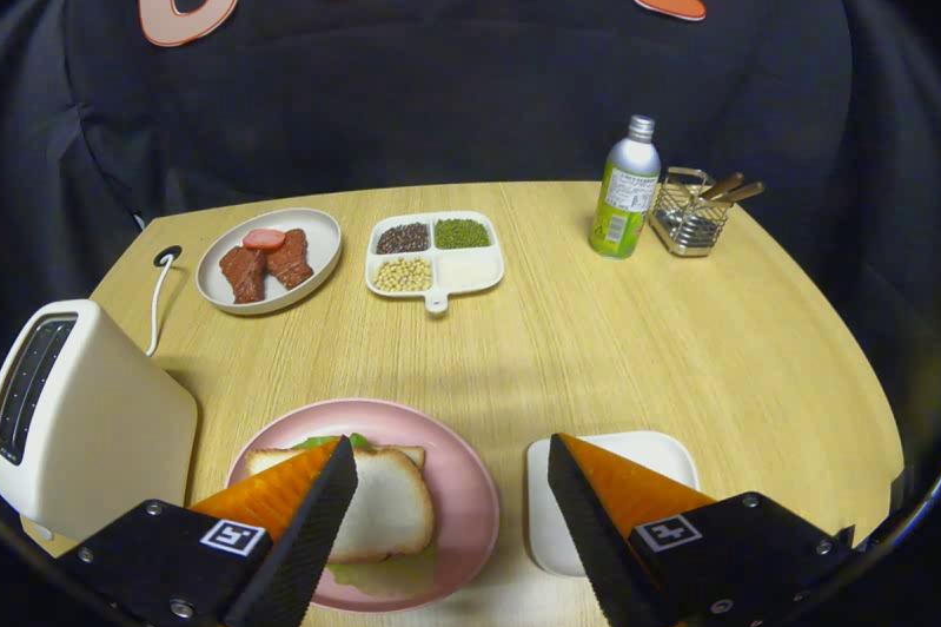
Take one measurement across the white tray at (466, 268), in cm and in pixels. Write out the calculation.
True size: about 16.6 cm
Edge pixels: (366, 262), (503, 262)
Size in pixels = 503 - 366 = 137 px
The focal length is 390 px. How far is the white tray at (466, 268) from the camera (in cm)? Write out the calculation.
Distance from the camera = focal length * true size / size in pixels = 390 * 16.6 / 137 = 47.3 cm
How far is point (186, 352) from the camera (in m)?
0.357
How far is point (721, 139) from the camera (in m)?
0.613
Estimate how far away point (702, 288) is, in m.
0.429
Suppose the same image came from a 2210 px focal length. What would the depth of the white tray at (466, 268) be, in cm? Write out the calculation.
Distance from the camera = focal length * true size / size in pixels = 2210 * 16.6 / 137 = 267.8 cm
